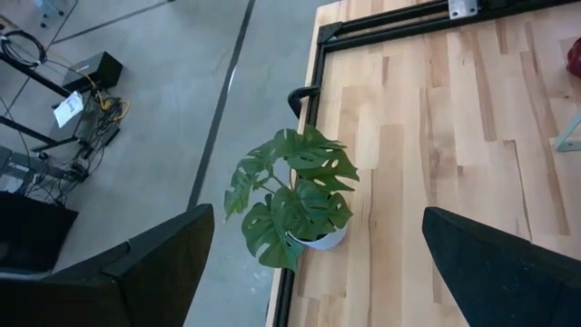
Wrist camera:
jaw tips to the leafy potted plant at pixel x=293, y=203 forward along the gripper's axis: 22.5 centimetres
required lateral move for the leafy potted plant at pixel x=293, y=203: left
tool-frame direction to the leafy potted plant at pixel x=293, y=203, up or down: down
